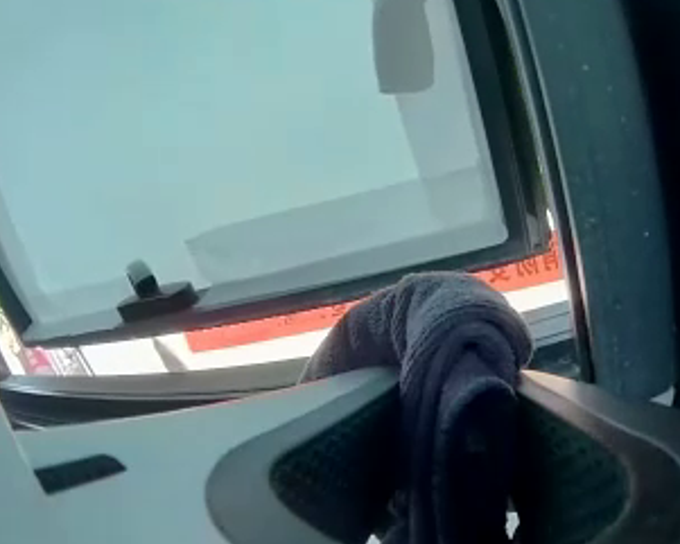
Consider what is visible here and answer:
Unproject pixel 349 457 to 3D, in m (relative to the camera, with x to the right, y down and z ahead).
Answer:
(0.000, 0.044, 0.081)

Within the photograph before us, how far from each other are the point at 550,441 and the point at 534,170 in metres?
0.206

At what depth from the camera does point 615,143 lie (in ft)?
0.220

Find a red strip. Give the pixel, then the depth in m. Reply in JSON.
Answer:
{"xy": [254, 328], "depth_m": 0.364}

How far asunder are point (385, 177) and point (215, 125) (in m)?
0.168

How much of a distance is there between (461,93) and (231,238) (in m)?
0.263

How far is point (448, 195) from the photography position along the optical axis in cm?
27.5

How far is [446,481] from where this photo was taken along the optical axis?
8.3cm

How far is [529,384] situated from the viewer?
77 millimetres

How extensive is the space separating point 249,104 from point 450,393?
298mm

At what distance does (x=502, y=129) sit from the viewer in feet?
0.658

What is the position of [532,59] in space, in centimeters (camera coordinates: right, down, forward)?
(4.9, -5.8, 7.0)

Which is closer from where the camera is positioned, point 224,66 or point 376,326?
point 376,326

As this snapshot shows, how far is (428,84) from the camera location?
0.183 metres

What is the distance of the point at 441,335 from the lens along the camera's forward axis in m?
0.084

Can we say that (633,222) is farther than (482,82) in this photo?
No

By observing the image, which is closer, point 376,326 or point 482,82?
point 376,326

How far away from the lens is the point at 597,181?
7.2 centimetres
